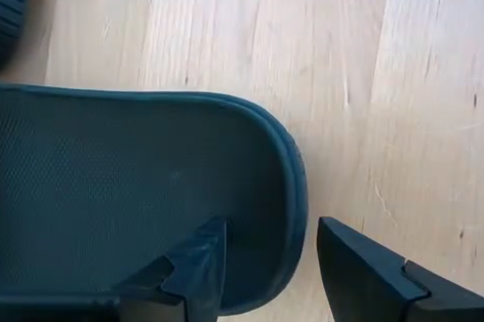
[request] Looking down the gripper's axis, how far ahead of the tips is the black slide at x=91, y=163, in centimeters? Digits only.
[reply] 2.1
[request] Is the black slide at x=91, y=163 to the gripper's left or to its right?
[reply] left
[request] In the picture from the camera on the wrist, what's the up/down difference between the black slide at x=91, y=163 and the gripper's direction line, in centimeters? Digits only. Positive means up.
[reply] 1.7
